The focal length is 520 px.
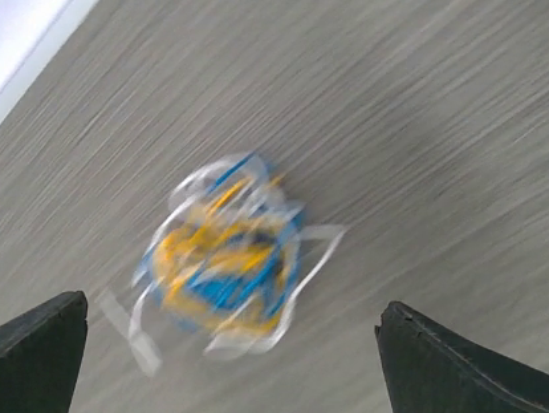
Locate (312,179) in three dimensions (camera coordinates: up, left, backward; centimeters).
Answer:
(1.2, -1.7, -24.3)

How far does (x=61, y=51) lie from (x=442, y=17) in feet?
0.756

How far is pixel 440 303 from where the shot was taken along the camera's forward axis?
214mm

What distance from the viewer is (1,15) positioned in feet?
1.073

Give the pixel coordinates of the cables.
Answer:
[224,263]

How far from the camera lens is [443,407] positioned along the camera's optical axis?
10.3 cm

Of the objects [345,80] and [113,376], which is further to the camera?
[113,376]

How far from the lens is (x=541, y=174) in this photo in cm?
20.0

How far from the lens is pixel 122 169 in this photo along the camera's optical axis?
0.299 m

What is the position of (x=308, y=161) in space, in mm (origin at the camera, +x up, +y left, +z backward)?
(20, -15, -245)

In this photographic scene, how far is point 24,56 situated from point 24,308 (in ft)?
0.562

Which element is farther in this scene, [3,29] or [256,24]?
[3,29]

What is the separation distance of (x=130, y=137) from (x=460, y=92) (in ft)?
0.579

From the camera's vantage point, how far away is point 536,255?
199 mm

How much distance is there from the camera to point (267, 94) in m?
0.256

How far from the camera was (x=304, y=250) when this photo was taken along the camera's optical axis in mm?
243

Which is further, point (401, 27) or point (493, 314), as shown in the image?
point (401, 27)

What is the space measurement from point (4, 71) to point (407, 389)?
0.349 metres
